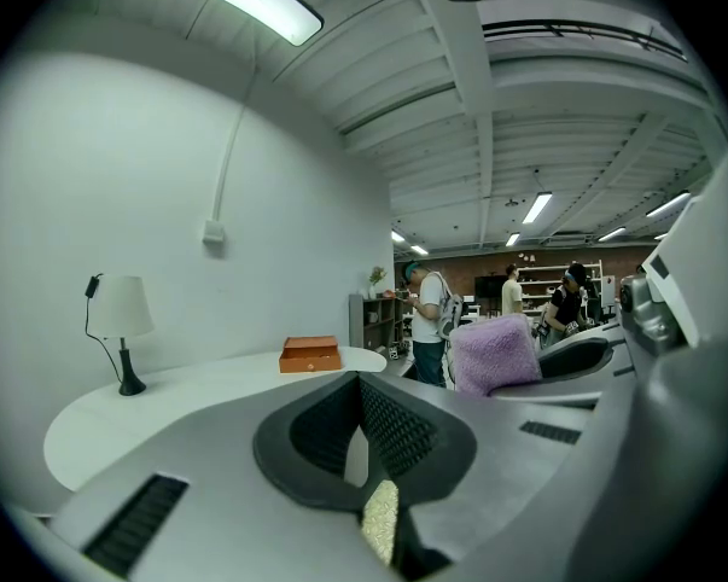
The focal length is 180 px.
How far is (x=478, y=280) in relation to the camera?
16.761 feet

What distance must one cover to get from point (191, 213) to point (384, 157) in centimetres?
206.0

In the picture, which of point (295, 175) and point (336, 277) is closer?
point (295, 175)

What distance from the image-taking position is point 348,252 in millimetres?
1511

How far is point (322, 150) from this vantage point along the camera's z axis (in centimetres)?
124.0

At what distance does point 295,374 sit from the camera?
2.089ft

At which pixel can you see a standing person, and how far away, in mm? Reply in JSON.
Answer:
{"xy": [431, 318], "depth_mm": 1414}

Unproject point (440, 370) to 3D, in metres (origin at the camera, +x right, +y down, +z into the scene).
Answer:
(0.687, 0.717, 1.530)

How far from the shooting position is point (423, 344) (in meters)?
1.519

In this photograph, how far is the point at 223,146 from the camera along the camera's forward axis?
635mm

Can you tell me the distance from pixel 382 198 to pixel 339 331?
5.448ft

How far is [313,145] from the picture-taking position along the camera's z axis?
3.786ft

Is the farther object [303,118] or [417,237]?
[417,237]

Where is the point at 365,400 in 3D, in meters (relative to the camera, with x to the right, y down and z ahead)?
(0.001, 0.064, 0.099)

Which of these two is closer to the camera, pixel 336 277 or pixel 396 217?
pixel 336 277

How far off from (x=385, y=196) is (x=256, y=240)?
1.848 metres

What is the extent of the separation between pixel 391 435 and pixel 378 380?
3.0 centimetres

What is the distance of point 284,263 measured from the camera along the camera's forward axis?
1.005 m
